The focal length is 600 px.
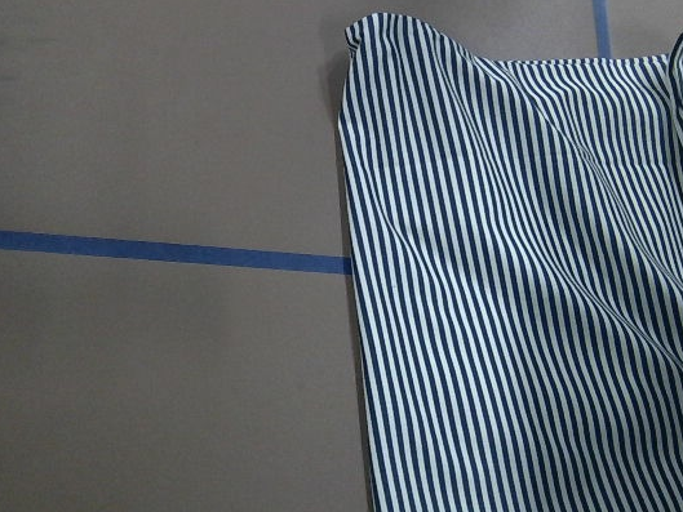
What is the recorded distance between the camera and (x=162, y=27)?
1.168ft

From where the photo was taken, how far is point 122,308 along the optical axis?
31.2 cm

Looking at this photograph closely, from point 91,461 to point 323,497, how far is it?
115 mm

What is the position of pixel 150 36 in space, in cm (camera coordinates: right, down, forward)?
(-11.3, -13.0, 35.3)

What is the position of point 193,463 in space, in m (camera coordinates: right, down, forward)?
(-0.073, 0.103, 0.299)

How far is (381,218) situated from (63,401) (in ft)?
0.627

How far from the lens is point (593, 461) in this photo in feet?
1.077

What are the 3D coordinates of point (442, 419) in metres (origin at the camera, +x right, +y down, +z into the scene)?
(0.054, 0.088, 0.322)

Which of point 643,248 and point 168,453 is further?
point 643,248

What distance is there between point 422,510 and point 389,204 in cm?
16.6

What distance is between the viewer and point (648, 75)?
402 millimetres

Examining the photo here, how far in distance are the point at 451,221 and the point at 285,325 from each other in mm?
114

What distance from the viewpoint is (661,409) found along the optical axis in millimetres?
338

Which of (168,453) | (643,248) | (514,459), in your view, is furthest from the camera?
(643,248)

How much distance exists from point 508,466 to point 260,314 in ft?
0.509

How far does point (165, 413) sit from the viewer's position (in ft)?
0.992

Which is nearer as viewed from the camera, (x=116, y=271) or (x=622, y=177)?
(x=116, y=271)

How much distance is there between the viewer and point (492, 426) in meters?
0.325

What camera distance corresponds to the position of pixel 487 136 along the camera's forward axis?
36.6 centimetres

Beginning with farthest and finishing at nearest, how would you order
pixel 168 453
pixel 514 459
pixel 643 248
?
pixel 643 248
pixel 514 459
pixel 168 453

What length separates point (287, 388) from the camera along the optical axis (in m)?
0.315

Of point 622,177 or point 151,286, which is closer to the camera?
point 151,286

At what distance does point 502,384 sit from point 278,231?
0.150 meters
